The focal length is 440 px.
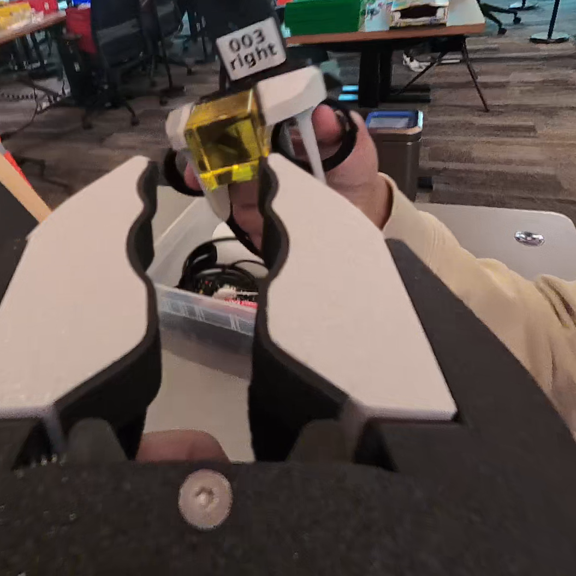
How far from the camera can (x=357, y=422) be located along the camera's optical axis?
70mm

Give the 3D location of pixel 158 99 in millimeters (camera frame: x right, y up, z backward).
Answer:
(-1068, 1543, -3226)

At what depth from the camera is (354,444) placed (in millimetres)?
74

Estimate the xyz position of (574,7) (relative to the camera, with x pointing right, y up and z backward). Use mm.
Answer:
(2543, 2581, -4031)

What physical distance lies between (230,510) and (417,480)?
24mm

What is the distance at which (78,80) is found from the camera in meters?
3.036

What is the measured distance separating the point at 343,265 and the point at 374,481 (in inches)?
1.61

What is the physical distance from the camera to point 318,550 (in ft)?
0.175

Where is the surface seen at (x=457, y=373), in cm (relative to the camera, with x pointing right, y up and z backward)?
(2.4, -1.1, -7.6)

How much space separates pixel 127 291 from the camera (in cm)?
7.8

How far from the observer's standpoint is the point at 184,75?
3.673 m

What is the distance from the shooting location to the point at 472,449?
0.224 ft

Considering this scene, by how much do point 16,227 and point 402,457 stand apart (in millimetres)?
455

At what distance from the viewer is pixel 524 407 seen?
7.4 centimetres

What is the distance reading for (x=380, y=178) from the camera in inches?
11.73
